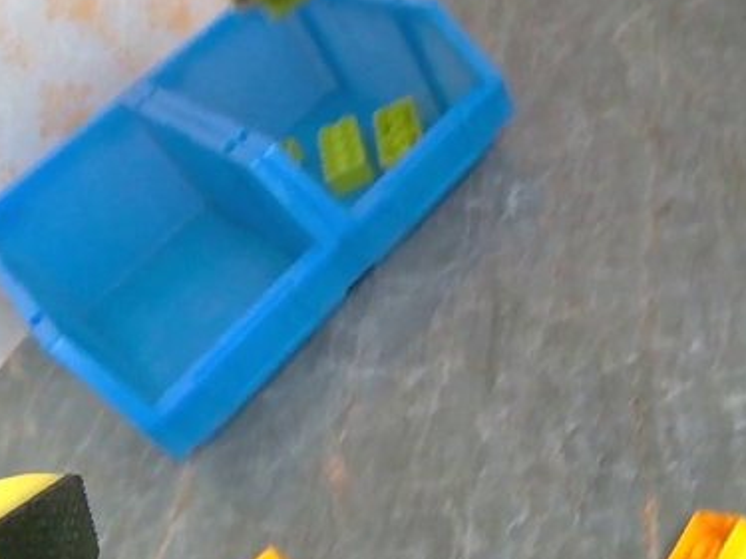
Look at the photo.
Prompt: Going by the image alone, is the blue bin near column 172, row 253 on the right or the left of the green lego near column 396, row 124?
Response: left

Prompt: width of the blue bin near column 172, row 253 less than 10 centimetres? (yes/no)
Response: no

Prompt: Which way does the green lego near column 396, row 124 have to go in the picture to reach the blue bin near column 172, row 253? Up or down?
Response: down

